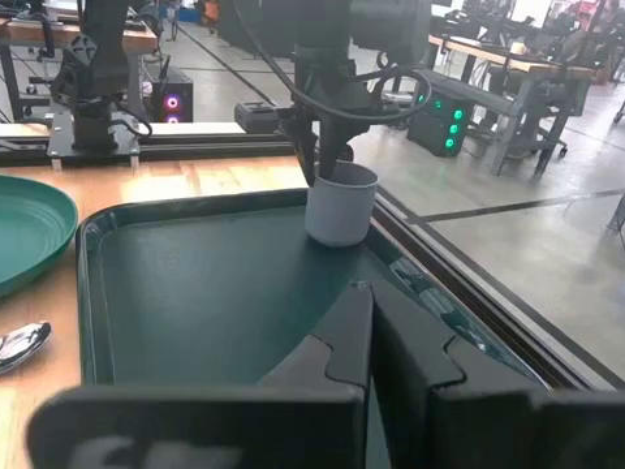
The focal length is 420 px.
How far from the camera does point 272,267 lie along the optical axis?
48.7cm

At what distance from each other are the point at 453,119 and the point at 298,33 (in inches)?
132.29

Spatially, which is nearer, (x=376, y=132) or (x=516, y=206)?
(x=516, y=206)

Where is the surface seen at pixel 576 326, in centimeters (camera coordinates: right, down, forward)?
(123.1, 42.8, 188.9)

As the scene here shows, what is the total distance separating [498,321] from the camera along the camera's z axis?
43.4 centimetres

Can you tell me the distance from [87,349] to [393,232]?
0.392 metres

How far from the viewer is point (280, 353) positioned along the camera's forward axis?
1.246 feet

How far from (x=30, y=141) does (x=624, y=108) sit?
6003 mm

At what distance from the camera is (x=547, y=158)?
3668mm

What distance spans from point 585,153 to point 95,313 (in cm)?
495.3

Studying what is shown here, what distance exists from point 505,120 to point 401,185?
56.03 inches

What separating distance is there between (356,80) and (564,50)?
11.489 feet

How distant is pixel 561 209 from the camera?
117.62 inches

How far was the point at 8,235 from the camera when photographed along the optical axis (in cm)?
47.4

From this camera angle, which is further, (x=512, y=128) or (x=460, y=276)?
(x=512, y=128)

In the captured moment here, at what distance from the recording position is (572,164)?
3.849 metres

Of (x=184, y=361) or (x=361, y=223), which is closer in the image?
(x=184, y=361)

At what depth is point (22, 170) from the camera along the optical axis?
619 millimetres

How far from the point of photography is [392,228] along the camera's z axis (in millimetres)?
583

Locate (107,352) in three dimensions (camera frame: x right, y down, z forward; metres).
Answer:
(-0.172, 0.099, 0.353)

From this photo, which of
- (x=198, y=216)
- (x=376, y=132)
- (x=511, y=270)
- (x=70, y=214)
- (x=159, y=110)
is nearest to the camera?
(x=70, y=214)

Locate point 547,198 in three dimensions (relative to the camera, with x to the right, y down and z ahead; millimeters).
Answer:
(1799, -274, 3109)

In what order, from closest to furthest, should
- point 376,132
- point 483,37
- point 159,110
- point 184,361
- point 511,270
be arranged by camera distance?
1. point 184,361
2. point 511,270
3. point 159,110
4. point 483,37
5. point 376,132
